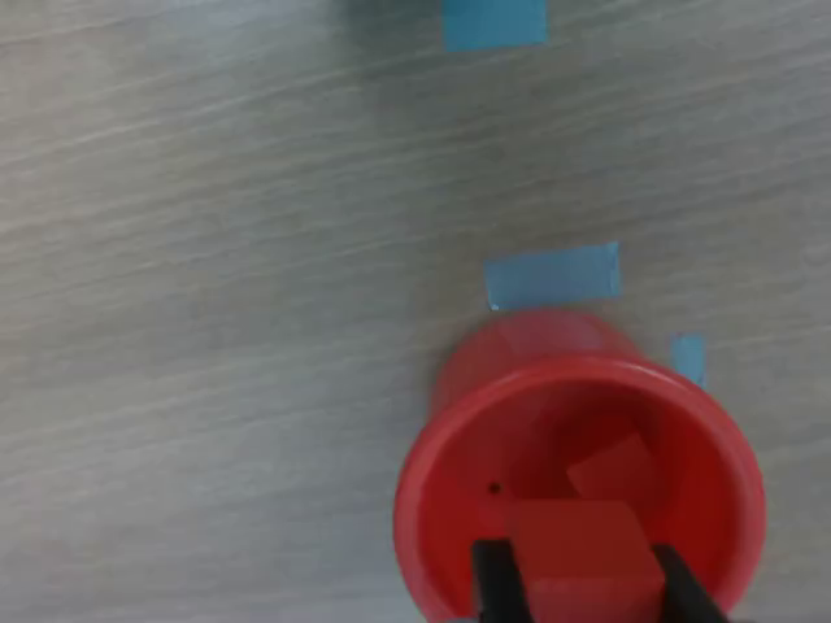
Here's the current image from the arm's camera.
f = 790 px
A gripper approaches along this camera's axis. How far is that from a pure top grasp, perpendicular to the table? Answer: ~16°
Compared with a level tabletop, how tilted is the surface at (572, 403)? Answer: ~11°
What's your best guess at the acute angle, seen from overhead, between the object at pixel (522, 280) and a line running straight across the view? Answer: ~7°
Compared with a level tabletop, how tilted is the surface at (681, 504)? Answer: ~86°
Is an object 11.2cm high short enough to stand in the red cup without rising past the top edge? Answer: no
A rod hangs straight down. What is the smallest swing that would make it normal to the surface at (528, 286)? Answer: ~1°
